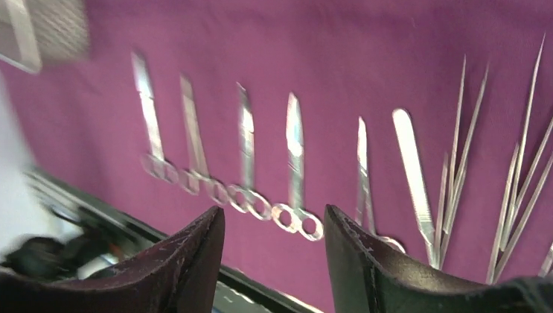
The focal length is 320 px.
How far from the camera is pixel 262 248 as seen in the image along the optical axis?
0.354 m

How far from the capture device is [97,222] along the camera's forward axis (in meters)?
0.581

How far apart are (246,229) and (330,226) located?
0.787ft

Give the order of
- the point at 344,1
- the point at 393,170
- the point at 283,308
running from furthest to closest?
the point at 283,308 → the point at 393,170 → the point at 344,1

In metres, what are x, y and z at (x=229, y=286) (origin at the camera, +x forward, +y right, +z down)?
(0.430, -0.063, 0.176)

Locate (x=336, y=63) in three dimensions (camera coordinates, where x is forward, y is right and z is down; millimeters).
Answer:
(234, 44, -67)

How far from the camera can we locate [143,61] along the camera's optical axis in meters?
0.358

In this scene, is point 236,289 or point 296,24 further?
point 236,289

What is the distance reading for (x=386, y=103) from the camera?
223mm

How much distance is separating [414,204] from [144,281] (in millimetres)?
215

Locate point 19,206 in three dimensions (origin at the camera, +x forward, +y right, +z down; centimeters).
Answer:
(73.4, -58.6, 11.3)

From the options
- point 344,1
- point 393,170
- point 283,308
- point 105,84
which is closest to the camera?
point 344,1

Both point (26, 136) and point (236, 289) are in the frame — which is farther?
point (26, 136)

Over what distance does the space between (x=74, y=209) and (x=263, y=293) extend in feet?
1.533

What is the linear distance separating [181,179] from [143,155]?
7.2 centimetres

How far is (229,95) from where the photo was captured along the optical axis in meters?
0.304

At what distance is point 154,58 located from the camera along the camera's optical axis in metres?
0.346

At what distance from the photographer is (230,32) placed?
0.277 m

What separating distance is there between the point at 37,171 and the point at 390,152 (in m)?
0.770

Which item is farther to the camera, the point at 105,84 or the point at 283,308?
the point at 105,84

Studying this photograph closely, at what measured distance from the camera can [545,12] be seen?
0.161 metres

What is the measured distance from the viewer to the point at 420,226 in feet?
0.783

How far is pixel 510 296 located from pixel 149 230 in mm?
525
